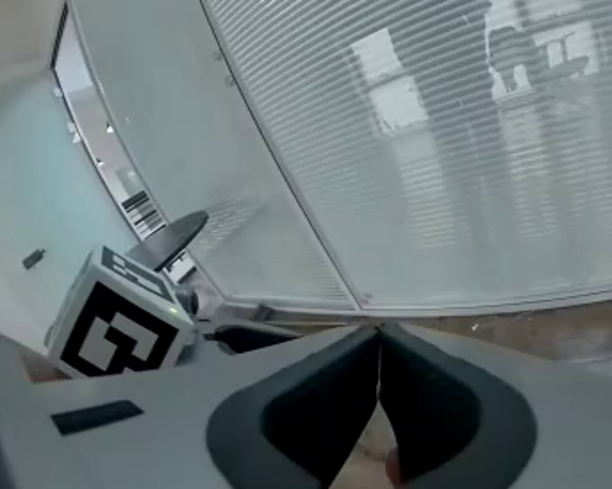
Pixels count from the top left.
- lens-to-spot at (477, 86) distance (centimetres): 46.9
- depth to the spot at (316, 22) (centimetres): 57.8
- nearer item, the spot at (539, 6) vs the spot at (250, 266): spot at (539, 6)
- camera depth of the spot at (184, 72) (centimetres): 91.7
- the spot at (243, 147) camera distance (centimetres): 98.0
